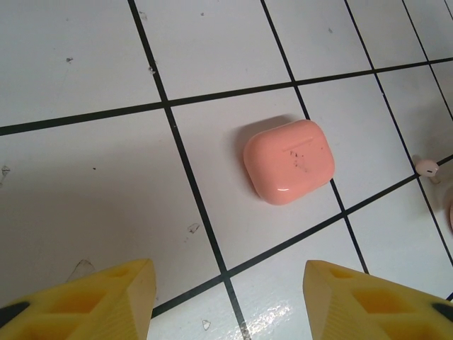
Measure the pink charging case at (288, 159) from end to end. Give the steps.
True span ≈ 4.2 cm
Edge pixels: (276, 128), (302, 195)
Span in pixels = √((302 − 276)² + (195 − 128)²) = 72 px
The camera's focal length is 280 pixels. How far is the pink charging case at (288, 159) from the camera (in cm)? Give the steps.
Distance from the camera = focal length × true span ÷ span in pixels = 280 × 4.2 ÷ 72 = 16.3 cm
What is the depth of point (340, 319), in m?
0.065
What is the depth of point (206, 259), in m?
0.148
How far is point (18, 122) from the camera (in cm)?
12.5
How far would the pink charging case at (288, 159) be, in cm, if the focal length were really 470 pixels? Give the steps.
Distance from the camera = focal length × true span ÷ span in pixels = 470 × 4.2 ÷ 72 = 27.4 cm
